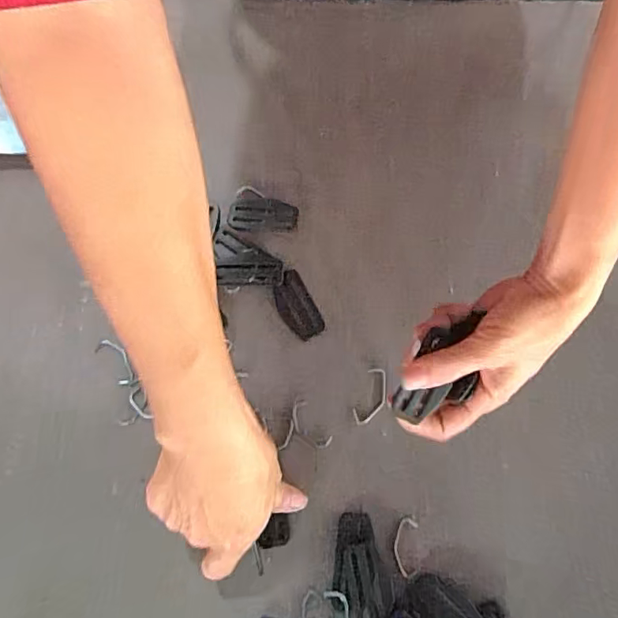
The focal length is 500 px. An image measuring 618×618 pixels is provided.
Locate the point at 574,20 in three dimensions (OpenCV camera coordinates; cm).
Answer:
(26.0, -28.4, 44.0)

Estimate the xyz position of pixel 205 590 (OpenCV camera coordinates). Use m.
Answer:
(-0.068, 0.192, 0.370)

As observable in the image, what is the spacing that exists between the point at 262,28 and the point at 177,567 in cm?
46.1

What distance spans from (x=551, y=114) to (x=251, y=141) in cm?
27.4

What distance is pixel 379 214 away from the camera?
0.413 meters

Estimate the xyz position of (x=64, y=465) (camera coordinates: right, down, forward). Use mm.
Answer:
(-177, 113, 403)

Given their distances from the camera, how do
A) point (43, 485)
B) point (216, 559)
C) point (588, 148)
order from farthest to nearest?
point (43, 485) > point (216, 559) > point (588, 148)

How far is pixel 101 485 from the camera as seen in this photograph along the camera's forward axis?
39.5cm

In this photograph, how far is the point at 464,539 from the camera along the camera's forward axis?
0.354 metres

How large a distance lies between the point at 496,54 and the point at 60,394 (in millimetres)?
478

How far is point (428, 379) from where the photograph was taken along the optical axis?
0.942 feet

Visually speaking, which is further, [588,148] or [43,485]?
[43,485]

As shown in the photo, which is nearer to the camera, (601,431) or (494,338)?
(494,338)

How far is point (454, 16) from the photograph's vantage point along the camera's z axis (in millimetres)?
446

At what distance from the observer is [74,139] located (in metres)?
0.227

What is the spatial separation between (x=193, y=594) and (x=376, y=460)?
15.3 cm

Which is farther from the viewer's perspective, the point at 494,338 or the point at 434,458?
the point at 434,458

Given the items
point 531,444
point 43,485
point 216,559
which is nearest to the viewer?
point 216,559

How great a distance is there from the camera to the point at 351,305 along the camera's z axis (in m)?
0.397

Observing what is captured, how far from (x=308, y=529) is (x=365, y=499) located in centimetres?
4.4

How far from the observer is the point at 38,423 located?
0.414 meters

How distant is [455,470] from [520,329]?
13.8 cm

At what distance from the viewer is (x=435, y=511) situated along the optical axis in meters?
0.360
